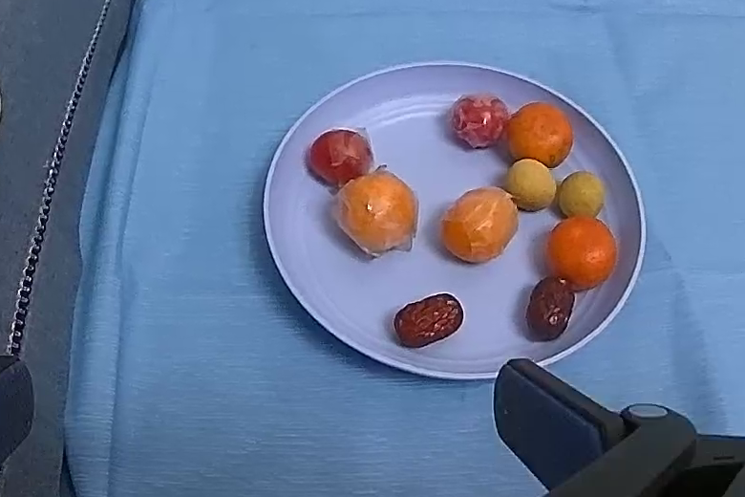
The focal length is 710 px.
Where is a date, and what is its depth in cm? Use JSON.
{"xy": [430, 319], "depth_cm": 31.7}
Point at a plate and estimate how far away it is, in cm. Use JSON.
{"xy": [345, 289], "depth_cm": 34.9}
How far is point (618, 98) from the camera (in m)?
0.411
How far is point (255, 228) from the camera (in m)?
0.380
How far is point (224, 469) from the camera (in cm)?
30.4
